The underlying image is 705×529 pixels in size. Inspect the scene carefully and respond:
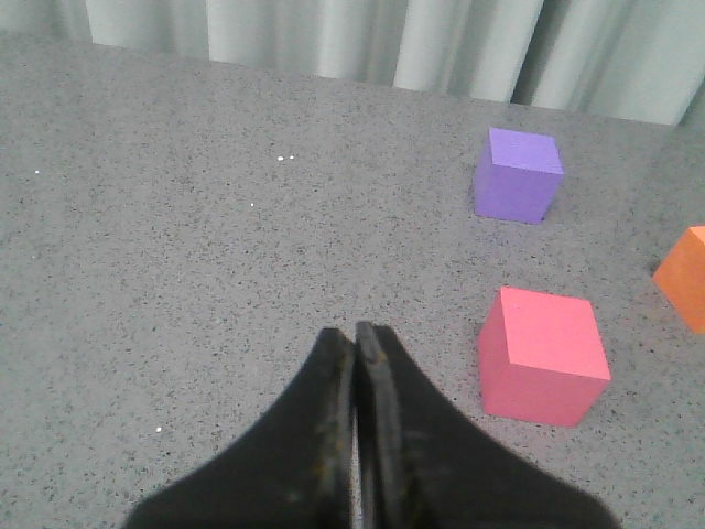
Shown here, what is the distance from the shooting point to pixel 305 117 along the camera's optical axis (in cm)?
58.8

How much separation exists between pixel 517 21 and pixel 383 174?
251 mm

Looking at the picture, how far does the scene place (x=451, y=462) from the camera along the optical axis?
6.7 cm

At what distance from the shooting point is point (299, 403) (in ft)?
0.283

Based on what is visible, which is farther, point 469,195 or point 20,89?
point 20,89

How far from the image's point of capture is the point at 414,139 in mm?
580

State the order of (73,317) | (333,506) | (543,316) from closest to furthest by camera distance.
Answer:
(333,506) < (543,316) < (73,317)

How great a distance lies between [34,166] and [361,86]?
358mm

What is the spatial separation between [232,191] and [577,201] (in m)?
0.330

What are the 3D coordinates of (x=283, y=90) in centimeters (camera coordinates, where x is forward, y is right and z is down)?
(62.3, -8.0, -17.2)

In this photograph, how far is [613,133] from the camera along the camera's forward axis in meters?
0.628

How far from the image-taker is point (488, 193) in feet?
1.575

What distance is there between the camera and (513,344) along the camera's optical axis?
0.323 metres

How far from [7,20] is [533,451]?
2.400ft

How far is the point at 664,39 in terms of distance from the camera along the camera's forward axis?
626 millimetres

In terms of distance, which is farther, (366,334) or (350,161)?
(350,161)

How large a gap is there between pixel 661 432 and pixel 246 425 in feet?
0.886

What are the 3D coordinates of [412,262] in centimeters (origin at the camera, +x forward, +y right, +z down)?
(44.6, 4.9, 1.9)

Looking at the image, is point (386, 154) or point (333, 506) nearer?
point (333, 506)

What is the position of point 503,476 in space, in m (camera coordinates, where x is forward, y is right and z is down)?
(0.064, 0.018, 0.028)

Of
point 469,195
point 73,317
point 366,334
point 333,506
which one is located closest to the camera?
point 333,506

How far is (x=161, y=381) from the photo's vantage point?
348 millimetres

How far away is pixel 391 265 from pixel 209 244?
0.149 meters
